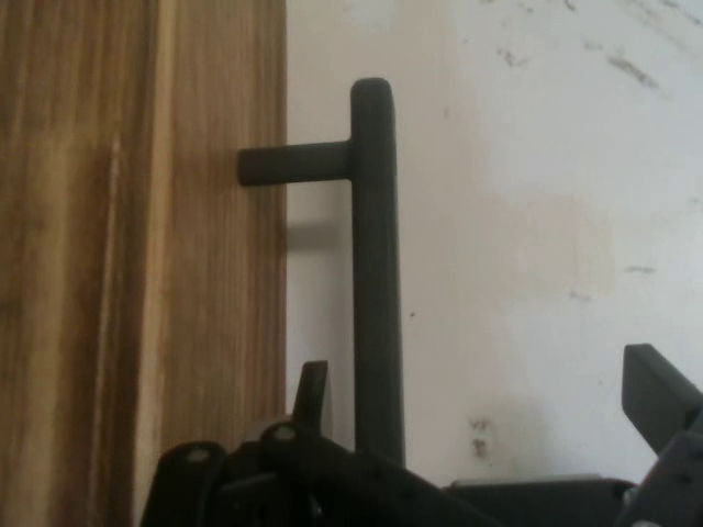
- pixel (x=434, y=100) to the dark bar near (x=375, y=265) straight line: 0.119 meters
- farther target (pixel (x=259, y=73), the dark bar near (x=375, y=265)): Pixel (x=259, y=73)
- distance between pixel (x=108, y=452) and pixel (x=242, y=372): 0.075 meters
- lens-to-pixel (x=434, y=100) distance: 0.299 meters
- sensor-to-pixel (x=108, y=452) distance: 0.153 meters
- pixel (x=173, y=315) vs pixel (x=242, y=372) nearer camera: Pixel (x=173, y=315)
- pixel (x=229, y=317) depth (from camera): 0.216 meters
